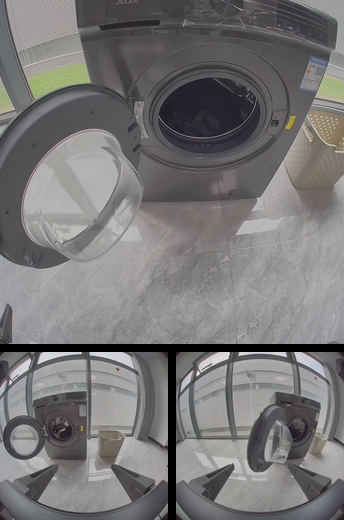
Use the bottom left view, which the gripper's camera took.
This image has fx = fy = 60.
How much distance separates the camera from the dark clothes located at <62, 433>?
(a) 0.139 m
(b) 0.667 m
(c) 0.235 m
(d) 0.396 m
b
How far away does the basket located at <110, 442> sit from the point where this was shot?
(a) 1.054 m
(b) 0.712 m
b
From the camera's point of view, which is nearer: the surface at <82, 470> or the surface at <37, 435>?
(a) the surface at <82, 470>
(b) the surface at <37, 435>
b
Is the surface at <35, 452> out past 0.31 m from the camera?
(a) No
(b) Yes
b
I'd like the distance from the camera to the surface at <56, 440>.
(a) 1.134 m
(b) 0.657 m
b
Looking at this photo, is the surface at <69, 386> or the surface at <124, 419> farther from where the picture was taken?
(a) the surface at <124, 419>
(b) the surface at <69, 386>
a
